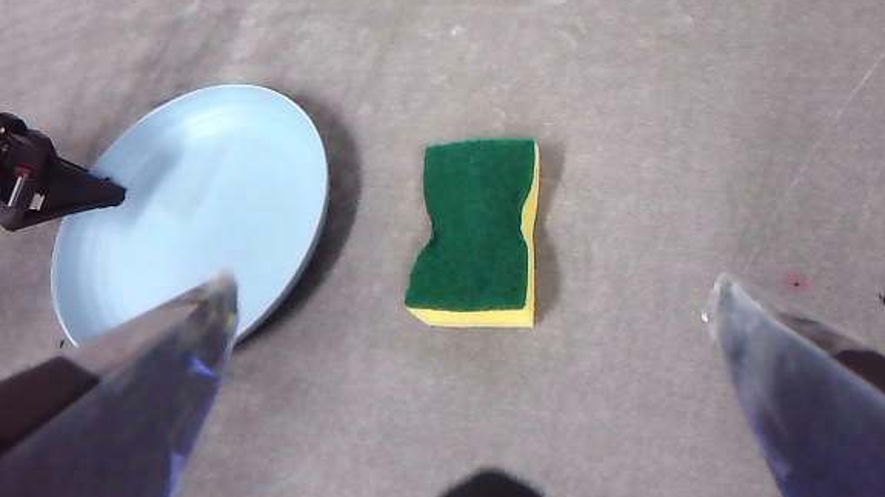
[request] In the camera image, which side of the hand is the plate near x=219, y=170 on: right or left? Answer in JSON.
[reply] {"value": "left"}
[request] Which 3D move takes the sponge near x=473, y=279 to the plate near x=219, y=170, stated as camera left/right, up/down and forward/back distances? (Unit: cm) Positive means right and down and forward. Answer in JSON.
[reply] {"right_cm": -18.1, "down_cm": -5.5, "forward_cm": 13.2}
